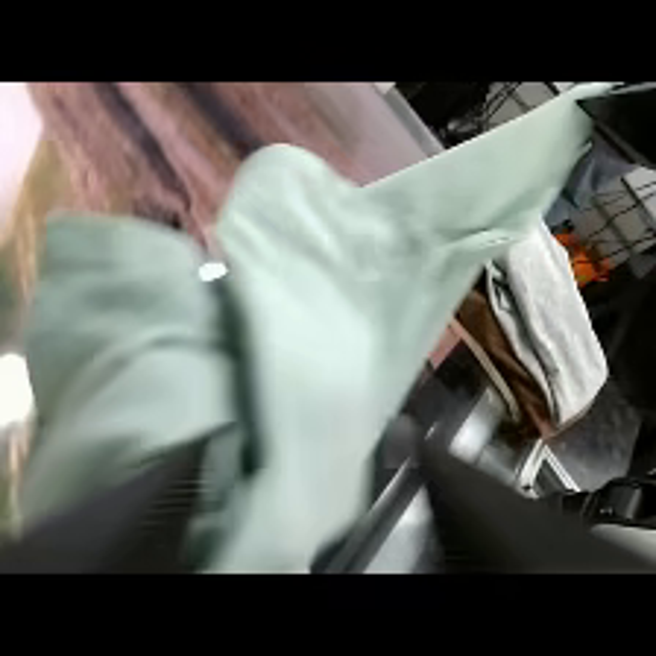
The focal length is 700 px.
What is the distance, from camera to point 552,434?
0.958m

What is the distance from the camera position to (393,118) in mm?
1180

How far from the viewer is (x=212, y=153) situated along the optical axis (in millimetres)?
829

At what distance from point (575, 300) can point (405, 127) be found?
429 millimetres

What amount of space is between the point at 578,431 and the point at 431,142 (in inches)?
21.58

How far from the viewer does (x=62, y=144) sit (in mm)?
690

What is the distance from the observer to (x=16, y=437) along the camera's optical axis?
0.525 metres

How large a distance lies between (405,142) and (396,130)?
0.025 metres

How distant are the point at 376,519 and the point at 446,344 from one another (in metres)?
0.323

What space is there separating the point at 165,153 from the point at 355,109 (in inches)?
17.23

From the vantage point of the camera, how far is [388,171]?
108.0 centimetres

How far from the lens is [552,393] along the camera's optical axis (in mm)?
939

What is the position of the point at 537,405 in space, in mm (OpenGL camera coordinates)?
(311, -89, -945)

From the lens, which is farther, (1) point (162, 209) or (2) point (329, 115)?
(2) point (329, 115)

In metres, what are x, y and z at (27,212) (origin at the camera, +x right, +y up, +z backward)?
(-0.245, 0.112, -0.619)

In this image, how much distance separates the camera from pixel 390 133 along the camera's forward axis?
1.147 meters

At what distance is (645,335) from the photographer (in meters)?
1.742

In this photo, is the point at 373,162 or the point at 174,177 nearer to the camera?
the point at 174,177

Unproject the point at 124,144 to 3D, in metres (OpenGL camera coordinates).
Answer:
(-0.192, 0.206, -0.746)

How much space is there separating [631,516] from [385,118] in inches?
28.90
